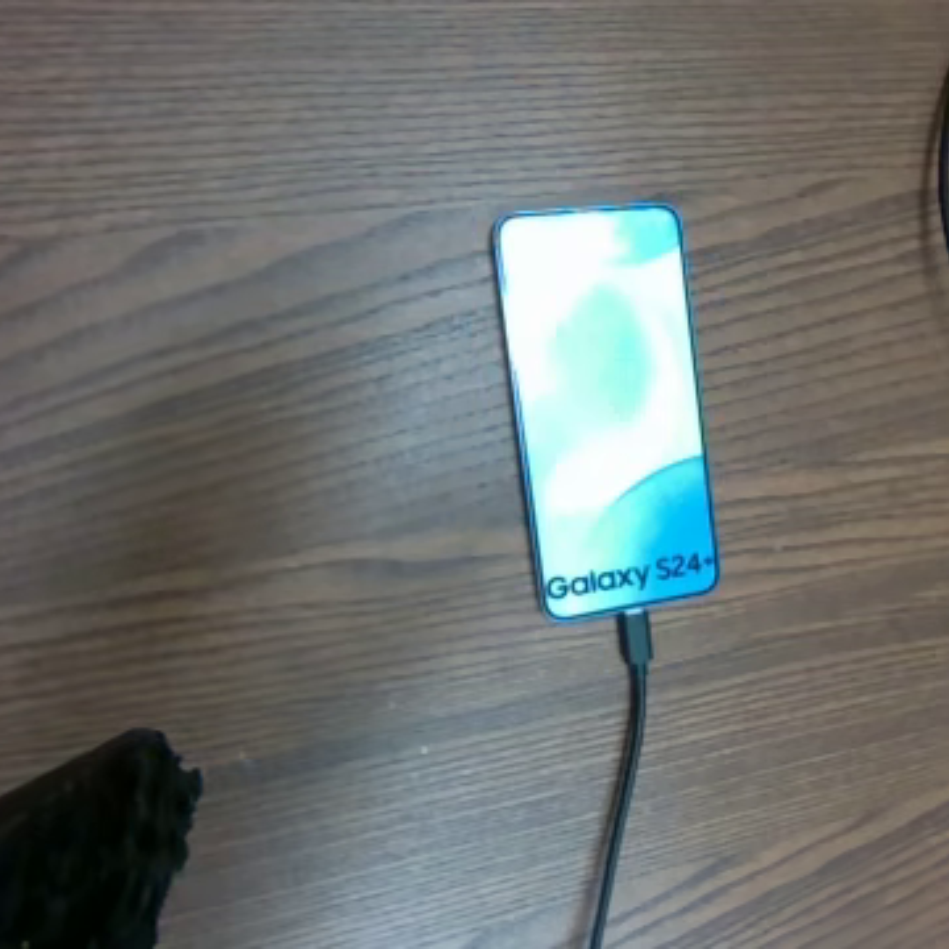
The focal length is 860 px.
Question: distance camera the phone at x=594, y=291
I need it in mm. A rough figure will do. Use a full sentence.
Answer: Measured from the camera, the phone is 332 mm away.

